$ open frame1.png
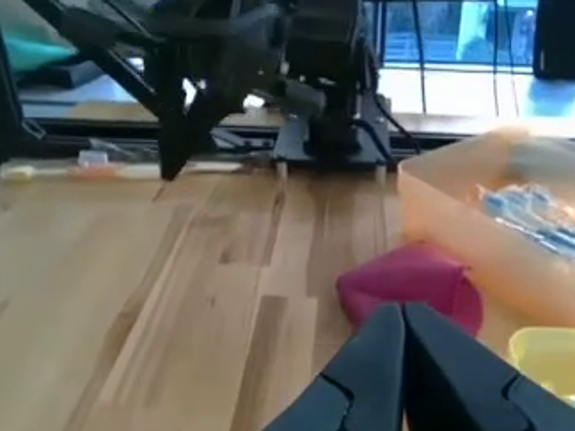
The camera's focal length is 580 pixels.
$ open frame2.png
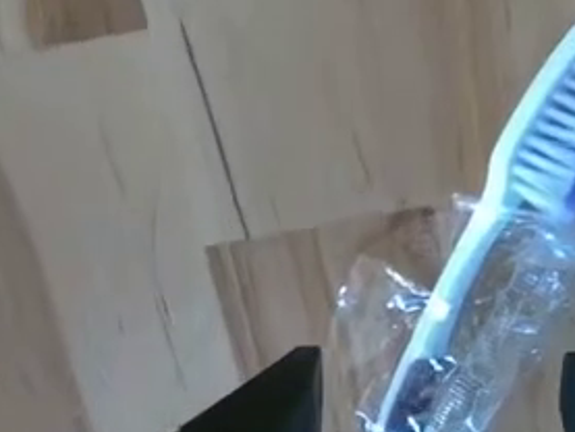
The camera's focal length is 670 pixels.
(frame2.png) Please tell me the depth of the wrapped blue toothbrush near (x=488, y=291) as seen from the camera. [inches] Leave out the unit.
5.0
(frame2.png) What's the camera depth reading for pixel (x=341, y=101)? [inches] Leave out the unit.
5.0
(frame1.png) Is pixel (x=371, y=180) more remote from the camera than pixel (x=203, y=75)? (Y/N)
Y
